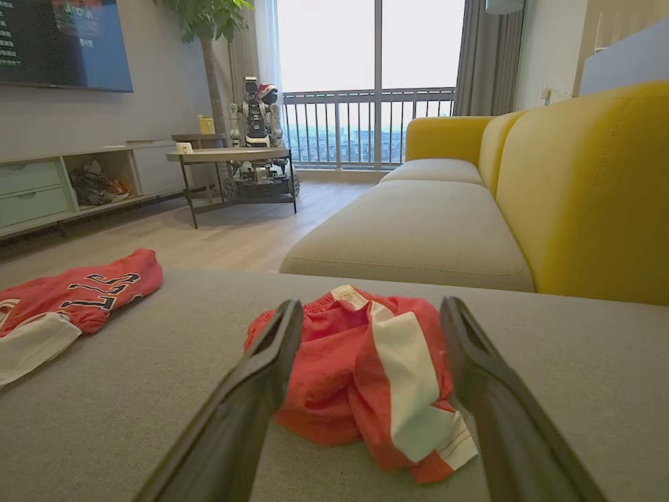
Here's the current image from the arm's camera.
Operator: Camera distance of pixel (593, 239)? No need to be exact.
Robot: 551 mm
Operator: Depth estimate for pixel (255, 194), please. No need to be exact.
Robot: 3132 mm
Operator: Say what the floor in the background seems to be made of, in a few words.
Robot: Light wood or wood-look planks
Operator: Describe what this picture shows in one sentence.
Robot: A gripper reaches toward a crumpled red and white garment on a grey cushioned surface in a living room, with a yellow-backed sofa, a low table, a robot and a large window beyond.
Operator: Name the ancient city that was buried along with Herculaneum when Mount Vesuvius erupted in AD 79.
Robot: The city was Pompeii.
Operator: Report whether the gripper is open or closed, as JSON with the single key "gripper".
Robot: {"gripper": "open"}
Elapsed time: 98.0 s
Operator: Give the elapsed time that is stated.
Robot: 98.0 s
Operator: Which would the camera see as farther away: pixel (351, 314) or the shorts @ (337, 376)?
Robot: pixel (351, 314)
